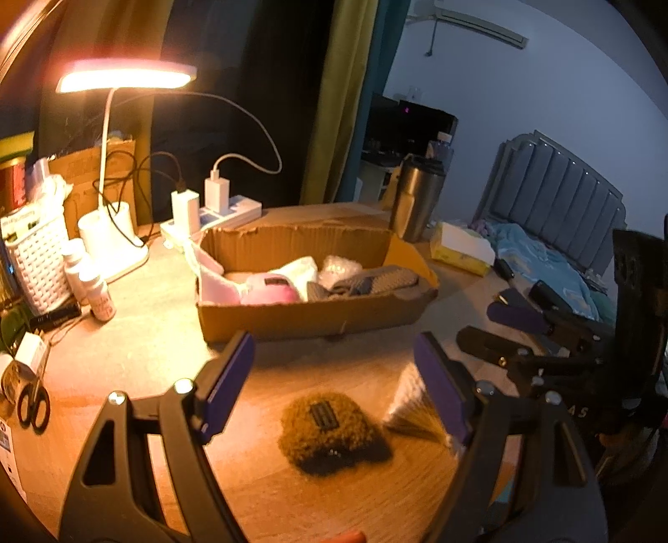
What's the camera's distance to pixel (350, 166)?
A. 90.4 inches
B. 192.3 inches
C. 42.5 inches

C

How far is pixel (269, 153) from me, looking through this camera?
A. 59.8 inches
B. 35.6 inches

B

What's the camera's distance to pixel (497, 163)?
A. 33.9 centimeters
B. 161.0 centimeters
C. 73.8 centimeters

B

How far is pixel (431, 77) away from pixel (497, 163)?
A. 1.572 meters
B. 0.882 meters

B

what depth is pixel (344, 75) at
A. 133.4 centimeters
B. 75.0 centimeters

B

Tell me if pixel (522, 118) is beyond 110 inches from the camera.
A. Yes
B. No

B

